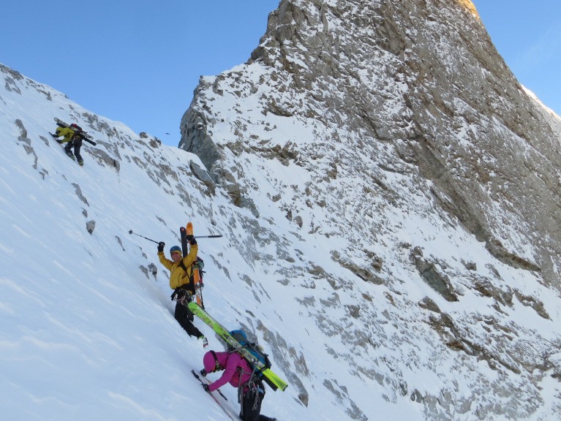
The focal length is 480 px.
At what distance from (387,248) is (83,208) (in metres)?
19.1

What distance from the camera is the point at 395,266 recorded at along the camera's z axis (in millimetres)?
25887

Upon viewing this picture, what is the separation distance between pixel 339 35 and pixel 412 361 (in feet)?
84.2

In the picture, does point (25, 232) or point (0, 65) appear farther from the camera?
point (0, 65)

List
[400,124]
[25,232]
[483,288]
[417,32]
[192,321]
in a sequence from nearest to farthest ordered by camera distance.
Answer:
[25,232] → [192,321] → [483,288] → [400,124] → [417,32]

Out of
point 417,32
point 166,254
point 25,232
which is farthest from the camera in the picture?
point 417,32

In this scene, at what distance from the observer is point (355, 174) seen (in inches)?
1161

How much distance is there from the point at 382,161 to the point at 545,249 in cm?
1376

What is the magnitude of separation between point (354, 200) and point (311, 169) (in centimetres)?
305

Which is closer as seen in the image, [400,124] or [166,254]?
[166,254]

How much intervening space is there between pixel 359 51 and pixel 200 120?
56.4 feet

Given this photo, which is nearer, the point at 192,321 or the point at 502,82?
the point at 192,321

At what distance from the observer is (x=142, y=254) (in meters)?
11.0

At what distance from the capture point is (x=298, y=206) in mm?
25213

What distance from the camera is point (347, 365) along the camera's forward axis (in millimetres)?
17881

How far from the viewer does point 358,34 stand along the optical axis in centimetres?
3795

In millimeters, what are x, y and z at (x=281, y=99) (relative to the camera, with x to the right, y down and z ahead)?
(37, -7062, 30184)

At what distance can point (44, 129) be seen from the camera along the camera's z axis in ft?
47.1

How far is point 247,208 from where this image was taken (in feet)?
74.4

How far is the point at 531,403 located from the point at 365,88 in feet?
72.6

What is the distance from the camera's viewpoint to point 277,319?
16.5m

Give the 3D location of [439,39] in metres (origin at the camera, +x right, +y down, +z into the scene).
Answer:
(14.08, -15.22, 42.91)

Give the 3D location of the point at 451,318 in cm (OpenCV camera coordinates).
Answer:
(844, 532, 2461)
